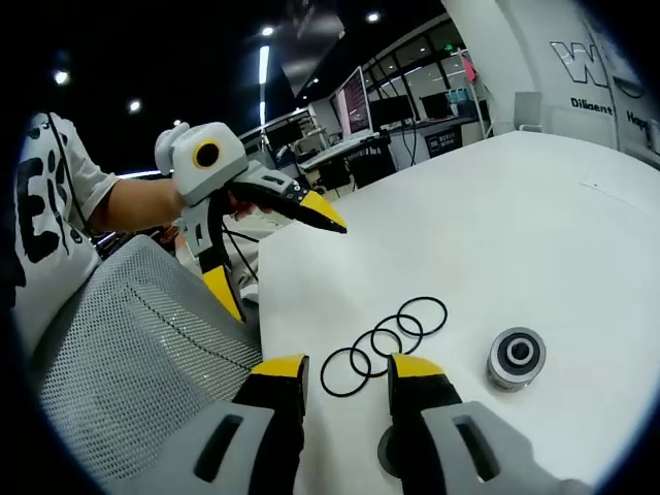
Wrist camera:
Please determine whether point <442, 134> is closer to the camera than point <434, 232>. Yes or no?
No
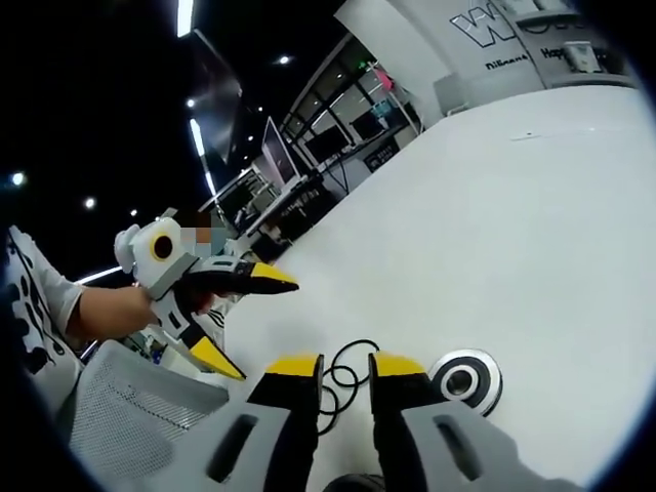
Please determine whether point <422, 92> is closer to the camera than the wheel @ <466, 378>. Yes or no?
No
